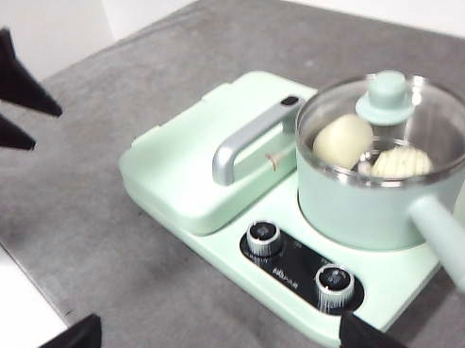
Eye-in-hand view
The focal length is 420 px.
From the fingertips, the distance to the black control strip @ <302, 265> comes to 29.1cm.
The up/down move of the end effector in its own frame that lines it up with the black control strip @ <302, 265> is 11.0cm down.
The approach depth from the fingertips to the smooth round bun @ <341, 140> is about 31.2cm.
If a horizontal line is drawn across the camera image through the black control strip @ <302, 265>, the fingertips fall below it.
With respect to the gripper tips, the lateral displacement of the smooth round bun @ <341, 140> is 11.9cm right.
